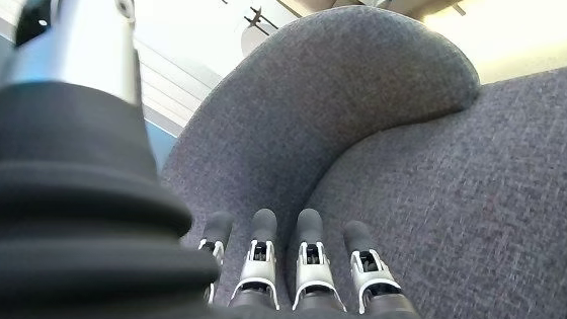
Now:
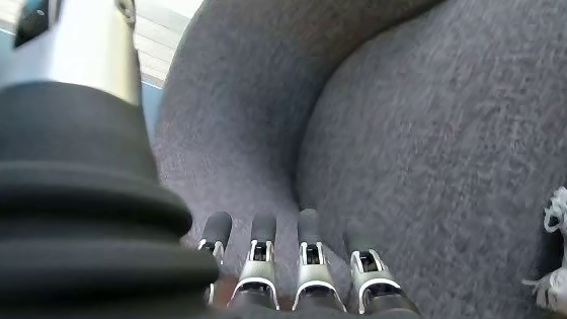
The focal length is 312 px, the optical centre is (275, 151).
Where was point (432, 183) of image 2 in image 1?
[428, 297]
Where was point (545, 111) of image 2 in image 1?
[547, 248]
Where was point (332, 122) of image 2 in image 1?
[334, 202]
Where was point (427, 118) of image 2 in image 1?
[429, 225]
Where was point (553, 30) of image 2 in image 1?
[559, 168]
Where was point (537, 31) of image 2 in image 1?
[543, 165]
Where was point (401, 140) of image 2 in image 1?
[400, 240]
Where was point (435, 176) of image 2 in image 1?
[431, 289]
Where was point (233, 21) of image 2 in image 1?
[258, 91]
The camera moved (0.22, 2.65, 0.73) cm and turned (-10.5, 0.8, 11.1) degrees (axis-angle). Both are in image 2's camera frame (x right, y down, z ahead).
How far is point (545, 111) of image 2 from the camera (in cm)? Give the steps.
Same point in image 1: (547, 248)
Lens distortion: too large to triangulate
Depth by eye ≈ 37.7 cm
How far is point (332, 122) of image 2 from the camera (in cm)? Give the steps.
Same point in image 1: (334, 202)
Lens distortion: small
Without the rotation = (334, 202) rotated by (10.5, -0.8, -11.1) degrees = (332, 133)
Shift in y = 133 - 122 = 11 px
Pixels from centre = 133 - 151 = -18 px
Depth = (focal length × move down - pixels from centre × move ahead) / shift = (312 × 2.65 - (-18) × 0.73) / 11 = (826.8 - (-13.14)) / 11 = 839.94 / 11 = 76.4 cm
